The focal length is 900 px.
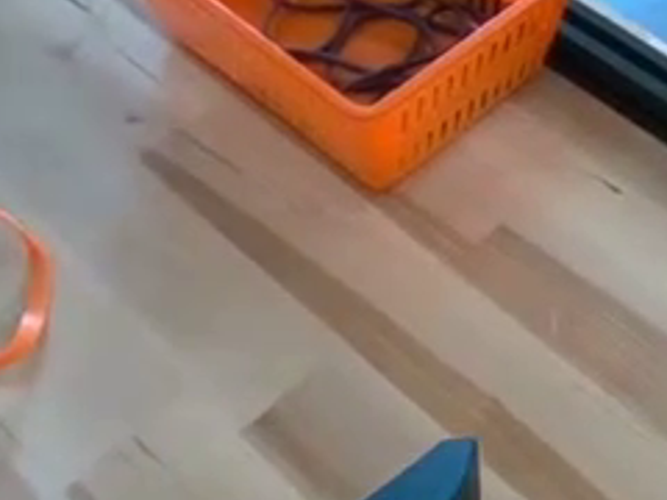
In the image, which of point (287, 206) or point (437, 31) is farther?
point (437, 31)

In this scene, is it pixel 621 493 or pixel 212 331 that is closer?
pixel 621 493

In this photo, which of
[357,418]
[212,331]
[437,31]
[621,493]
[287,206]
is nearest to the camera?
[621,493]

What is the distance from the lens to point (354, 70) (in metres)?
0.36

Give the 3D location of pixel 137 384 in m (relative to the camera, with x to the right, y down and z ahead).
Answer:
(-0.059, 0.043, 0.300)

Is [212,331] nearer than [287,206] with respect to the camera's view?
Yes

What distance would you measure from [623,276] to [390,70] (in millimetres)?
123

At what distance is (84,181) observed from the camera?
0.35 metres

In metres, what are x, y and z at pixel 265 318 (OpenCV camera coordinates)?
(-0.020, 0.023, 0.308)

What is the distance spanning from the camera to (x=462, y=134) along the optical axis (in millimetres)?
343

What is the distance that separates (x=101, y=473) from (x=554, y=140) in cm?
19.2

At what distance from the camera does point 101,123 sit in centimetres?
36.7

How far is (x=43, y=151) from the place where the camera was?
14.23 inches

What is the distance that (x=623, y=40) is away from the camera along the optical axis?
33.5 cm

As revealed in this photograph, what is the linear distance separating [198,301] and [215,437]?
0.165 feet

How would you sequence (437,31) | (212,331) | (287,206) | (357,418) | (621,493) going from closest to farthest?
(621,493), (357,418), (212,331), (287,206), (437,31)

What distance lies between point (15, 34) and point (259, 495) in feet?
0.74

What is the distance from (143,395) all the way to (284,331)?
4.7cm

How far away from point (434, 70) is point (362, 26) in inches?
3.94

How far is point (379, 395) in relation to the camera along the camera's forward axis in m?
0.28

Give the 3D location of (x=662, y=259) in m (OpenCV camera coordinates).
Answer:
(0.114, 0.003, 0.299)

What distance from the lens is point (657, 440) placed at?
0.26m

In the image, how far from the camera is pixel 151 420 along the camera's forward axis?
0.957 feet
